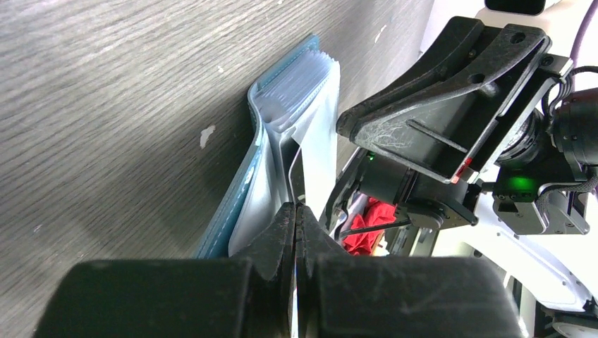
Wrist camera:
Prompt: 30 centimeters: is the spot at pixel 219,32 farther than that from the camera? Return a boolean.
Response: false

